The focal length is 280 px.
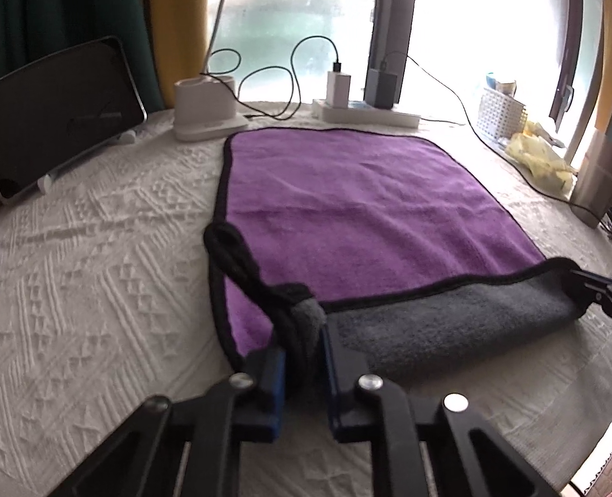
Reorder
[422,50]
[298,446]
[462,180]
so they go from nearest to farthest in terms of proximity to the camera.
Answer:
[298,446] → [462,180] → [422,50]

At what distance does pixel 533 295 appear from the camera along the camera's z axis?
0.143m

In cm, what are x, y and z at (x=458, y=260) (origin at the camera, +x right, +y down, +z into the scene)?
(11.1, 0.8, 18.0)

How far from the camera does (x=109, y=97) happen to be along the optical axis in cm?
27.9

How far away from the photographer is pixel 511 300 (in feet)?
0.448

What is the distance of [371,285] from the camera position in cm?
15.8

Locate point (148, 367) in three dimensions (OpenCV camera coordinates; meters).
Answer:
(-0.077, 0.057, 0.110)

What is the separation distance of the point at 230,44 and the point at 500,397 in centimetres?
67.9

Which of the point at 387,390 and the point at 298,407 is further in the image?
the point at 298,407

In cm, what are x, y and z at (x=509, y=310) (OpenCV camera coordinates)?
(12.1, 3.5, 12.9)

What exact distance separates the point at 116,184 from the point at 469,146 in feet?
1.753

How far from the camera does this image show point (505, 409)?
0.335ft

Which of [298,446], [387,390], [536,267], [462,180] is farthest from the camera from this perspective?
[462,180]

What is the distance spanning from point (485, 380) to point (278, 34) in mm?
661

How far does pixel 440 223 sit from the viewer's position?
21.0 cm

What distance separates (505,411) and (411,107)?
0.719 m

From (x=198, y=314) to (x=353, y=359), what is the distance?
89 millimetres

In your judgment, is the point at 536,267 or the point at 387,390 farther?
the point at 536,267

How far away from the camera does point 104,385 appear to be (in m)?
0.097

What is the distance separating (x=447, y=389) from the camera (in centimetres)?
11.4

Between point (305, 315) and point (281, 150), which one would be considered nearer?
point (305, 315)

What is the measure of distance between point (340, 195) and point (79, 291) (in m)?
0.210

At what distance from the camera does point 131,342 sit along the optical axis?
0.118 metres
